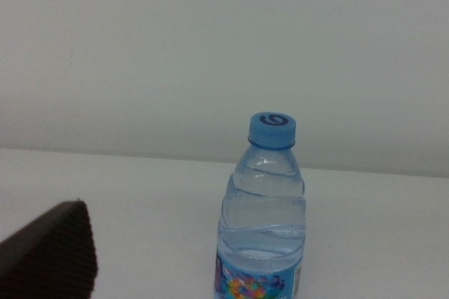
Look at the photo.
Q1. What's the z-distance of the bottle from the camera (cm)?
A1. 34.9

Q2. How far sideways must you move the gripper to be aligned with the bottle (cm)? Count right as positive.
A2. -0.3

